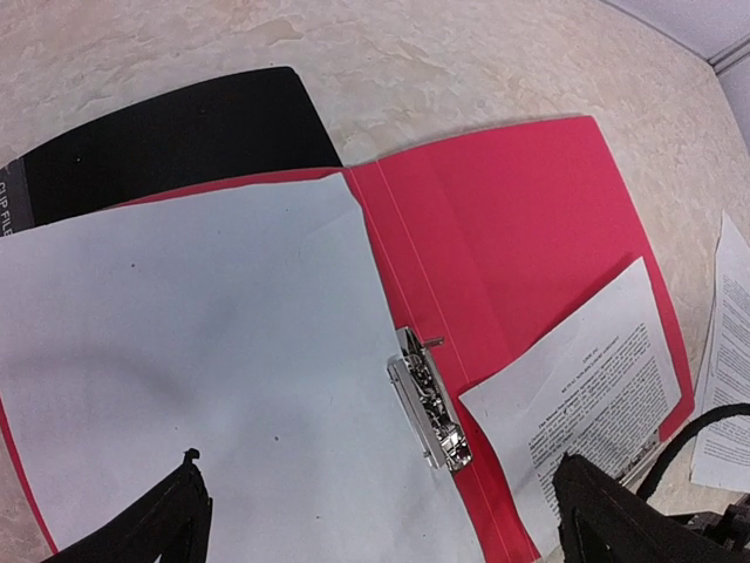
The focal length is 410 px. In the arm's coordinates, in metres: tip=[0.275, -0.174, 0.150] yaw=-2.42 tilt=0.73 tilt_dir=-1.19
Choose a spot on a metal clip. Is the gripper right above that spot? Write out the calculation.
Metal clip: at (415, 375)
Spot straight below the gripper: (315, 429)
Error right in the picture ≈ 0.060 m
Error up in the picture ≈ 0.027 m
Picture right, in the arm's axes = (cos(yaw), sin(yaw)) = (cos(-2.42), sin(-2.42)) = (-0.751, -0.661)
Picture up, in the arm's axes = (-sin(yaw), cos(yaw)) = (0.661, -0.751)
Move = error right × picture right + error up × picture up = 0.060 × (-0.751, -0.661) + 0.027 × (0.661, -0.751) = (-0.027, -0.060) m
Goal = tip + move = (0.275, -0.174) + (-0.027, -0.060) = (0.248, -0.234) m
Distance to move = √((-0.027)² + (-0.060)²) = 0.066 m
Lined up (within 0.02 m)? 0.066 ≥ 0.02, so no
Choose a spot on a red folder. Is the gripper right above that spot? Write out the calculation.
Red folder: at (498, 228)
Spot straight below the gripper: (315, 429)
Error right in the picture ≈ 0.127 m
Error up in the picture ≈ 0.125 m
Picture right, in the arm's axes = (cos(yaw), sin(yaw)) = (cos(-2.42), sin(-2.42)) = (-0.751, -0.661)
Picture up, in the arm's axes = (-sin(yaw), cos(yaw)) = (0.661, -0.751)
Move = error right × picture right + error up × picture up = 0.127 × (-0.751, -0.661) + 0.125 × (0.661, -0.751) = (-0.013, -0.178) m
Goal = tip + move = (0.275, -0.174) + (-0.013, -0.178) = (0.262, -0.352) m
Distance to move = √((-0.013)² + (-0.178)²) = 0.178 m
Lined up (within 0.02 m)? 0.178 ≥ 0.02, so no
